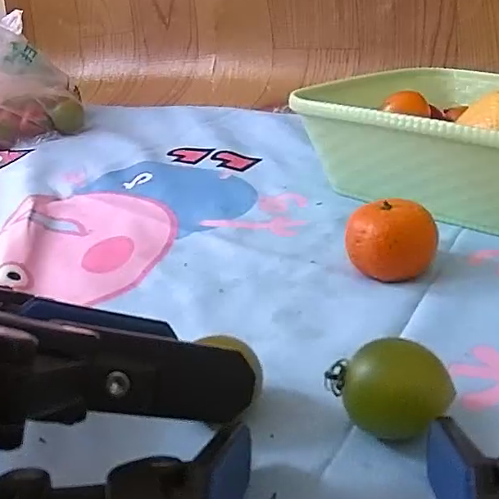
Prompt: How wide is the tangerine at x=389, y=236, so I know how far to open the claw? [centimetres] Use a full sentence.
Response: The estimated width of the tangerine at x=389, y=236 is 3.8 centimetres.

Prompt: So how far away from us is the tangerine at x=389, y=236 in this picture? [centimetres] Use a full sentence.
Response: The camera sees the tangerine at x=389, y=236 at a depth of 24.1 centimetres.

